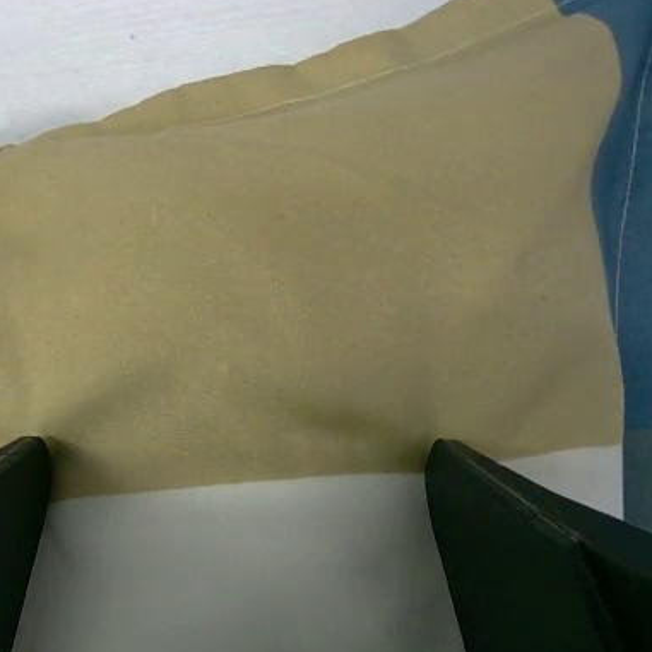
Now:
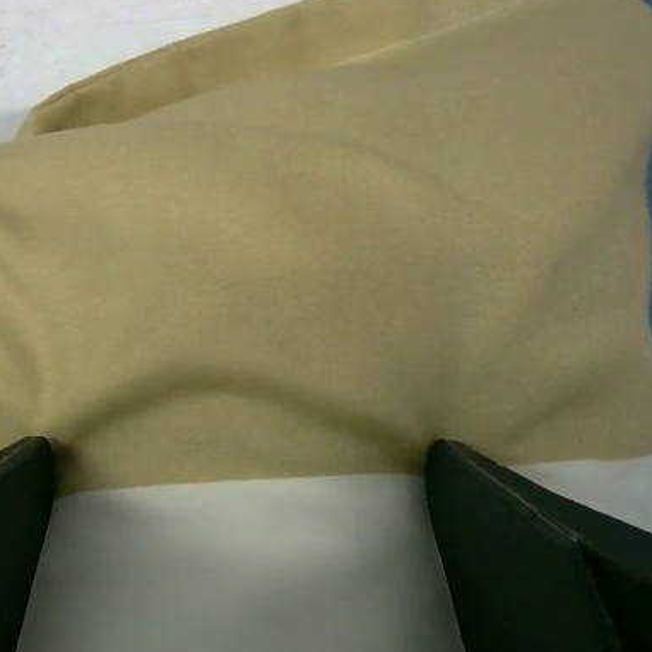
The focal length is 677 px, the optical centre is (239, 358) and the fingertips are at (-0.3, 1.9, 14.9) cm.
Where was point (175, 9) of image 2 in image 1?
[118, 54]
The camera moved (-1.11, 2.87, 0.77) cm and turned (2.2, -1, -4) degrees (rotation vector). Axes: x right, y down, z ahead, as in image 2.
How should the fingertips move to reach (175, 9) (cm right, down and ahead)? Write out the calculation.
Match in image 1: (118, 54)
Lens distortion: small
Without the rotation = (118, 54) rotated by (-2.2, 1, 4) degrees = (152, 78)
Parallax in y = 78 − 9 = 69 px
Pixels from centre = 78 − 358 = -280 px
Depth = (focal length × move down − pixels from centre × move ahead) / parallax = (677 × 2.87 − (-280) × 0.77) / 69 = (1942.99 − (-215.6)) / 69 = 2158.59 / 69 = 31.3 cm
Right of the camera ≈ -3.0 cm
Down from the camera ≈ -16.3 cm
Offset = (right, down, depth) − fingertips = (-3.0, -16.3, 31.3) − (-0.3, 1.9, 14.9) = (-2.7, -18.2, 16.4) cm
Between the fingers? no
